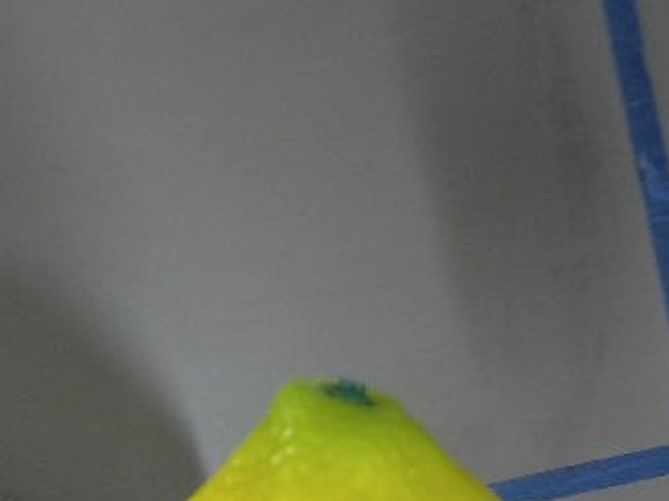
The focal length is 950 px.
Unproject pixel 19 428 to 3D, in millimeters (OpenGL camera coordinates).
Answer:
(-106, -59, -310)

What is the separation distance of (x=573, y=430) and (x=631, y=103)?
105 millimetres

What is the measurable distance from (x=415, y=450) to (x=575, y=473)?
0.200m

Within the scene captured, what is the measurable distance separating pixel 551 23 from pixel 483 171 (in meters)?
0.049

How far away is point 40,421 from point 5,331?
32 millimetres

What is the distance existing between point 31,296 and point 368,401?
19.7 cm

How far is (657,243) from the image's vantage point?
311 millimetres

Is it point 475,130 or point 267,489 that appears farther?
point 475,130

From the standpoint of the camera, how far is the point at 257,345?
1.016 feet

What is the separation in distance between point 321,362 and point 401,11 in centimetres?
11.3

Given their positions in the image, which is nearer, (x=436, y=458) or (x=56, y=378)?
(x=436, y=458)

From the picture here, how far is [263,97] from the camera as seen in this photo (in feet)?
0.999

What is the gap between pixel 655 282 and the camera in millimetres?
312

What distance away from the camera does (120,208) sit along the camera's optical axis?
1.003 feet

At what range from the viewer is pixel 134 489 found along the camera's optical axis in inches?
12.30

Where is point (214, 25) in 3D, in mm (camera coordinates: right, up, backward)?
(-38, 70, -303)

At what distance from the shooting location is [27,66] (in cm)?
30.2

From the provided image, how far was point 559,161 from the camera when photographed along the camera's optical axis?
0.308 metres

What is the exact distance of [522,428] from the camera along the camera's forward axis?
31.4cm

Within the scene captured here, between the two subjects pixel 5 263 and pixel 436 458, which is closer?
pixel 436 458

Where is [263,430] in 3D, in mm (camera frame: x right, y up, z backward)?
(-10, -25, -133)
